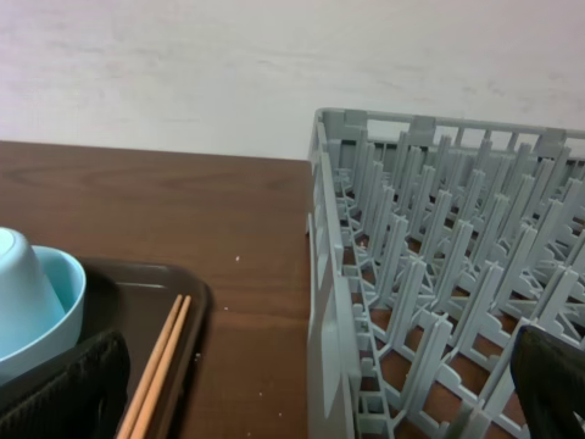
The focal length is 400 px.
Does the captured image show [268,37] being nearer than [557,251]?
No

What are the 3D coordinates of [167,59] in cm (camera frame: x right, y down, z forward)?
(-16.9, -21.8, 54.2)

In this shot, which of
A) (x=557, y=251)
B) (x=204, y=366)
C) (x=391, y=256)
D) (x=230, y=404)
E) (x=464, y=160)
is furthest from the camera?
(x=464, y=160)

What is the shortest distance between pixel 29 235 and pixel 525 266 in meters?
0.507

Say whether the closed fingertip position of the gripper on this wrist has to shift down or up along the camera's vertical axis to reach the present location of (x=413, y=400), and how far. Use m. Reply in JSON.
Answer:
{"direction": "down", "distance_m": 0.083}

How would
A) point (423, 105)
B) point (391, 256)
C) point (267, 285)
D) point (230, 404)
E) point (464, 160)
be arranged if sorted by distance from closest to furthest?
point (230, 404)
point (391, 256)
point (267, 285)
point (464, 160)
point (423, 105)

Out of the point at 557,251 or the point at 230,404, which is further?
the point at 557,251

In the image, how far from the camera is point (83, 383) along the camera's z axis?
8.0 cm

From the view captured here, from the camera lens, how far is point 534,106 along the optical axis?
0.568 meters

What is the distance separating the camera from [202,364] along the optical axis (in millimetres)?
291

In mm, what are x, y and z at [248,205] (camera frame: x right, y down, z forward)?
(-53, -17, 487)

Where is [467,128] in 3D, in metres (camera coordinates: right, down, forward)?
(0.233, -0.121, 0.514)

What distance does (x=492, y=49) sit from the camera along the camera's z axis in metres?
0.531

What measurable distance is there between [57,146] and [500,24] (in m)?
0.649

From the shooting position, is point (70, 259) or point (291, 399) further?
point (70, 259)

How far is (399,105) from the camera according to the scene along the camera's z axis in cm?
57.0

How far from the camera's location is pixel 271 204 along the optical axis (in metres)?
0.494

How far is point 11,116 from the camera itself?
22.93 inches

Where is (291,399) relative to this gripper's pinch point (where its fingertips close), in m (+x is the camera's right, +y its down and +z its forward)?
(-0.004, 0.089, 0.176)

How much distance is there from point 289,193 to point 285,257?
14.0cm

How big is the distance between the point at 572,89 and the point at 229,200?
1.703 feet

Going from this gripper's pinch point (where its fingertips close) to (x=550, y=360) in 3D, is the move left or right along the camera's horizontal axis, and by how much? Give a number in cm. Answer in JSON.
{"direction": "right", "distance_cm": 4.9}

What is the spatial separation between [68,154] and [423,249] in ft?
1.648

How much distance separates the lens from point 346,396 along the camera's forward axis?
0.517ft

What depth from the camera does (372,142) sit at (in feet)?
1.698

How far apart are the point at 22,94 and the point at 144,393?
50.8cm

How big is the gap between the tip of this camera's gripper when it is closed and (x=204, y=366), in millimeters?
218
